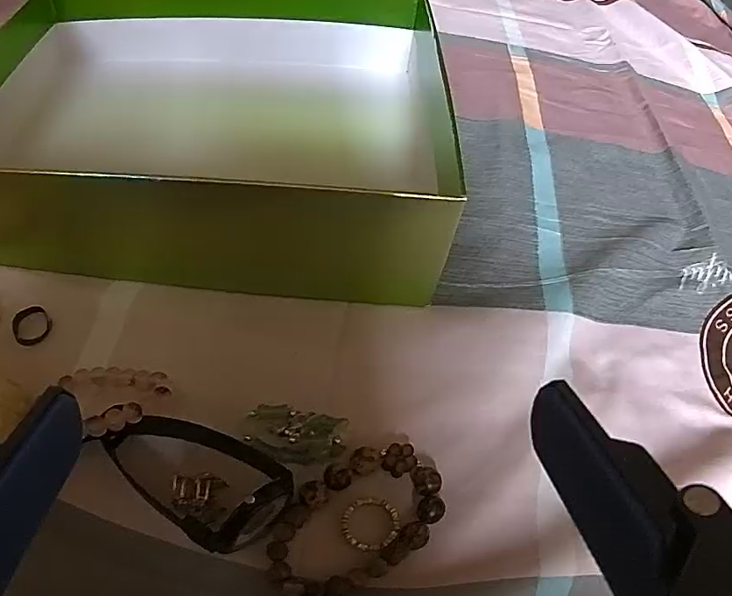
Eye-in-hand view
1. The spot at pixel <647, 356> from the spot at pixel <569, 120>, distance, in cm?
18.9 cm
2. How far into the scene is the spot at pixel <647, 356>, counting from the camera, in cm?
24.8 cm
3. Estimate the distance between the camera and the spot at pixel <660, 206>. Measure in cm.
31.3 cm
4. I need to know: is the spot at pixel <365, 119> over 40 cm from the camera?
no
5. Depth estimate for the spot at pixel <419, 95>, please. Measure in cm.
31.0 cm
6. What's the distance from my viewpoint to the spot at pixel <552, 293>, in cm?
26.4 cm
